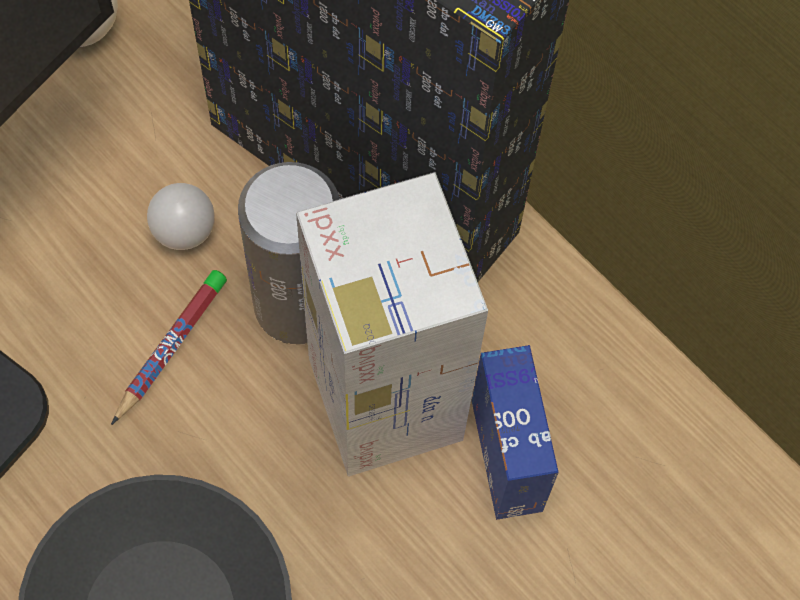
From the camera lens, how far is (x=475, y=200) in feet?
2.606

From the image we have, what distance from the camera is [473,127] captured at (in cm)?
73.3

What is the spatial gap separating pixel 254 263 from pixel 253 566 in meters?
0.166

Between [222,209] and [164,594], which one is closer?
[164,594]

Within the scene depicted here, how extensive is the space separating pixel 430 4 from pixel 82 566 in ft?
1.223

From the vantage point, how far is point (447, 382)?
2.559 feet

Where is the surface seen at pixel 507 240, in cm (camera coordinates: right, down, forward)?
(6.4, -3.6, 92.0)

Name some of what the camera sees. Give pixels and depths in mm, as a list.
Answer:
- ball [180,216]: 894 mm
- can [279,243]: 783 mm

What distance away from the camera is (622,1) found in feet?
4.400

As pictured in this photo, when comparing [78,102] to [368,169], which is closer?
[368,169]

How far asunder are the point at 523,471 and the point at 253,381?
184 millimetres

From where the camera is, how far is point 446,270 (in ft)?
2.339

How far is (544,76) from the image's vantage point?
756 millimetres

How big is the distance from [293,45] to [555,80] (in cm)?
77.5

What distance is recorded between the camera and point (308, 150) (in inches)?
35.01

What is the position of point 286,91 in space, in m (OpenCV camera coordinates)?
(-0.062, -0.114, 0.845)

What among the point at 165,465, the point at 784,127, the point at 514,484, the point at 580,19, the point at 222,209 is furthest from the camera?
the point at 580,19

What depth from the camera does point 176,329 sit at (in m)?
0.896
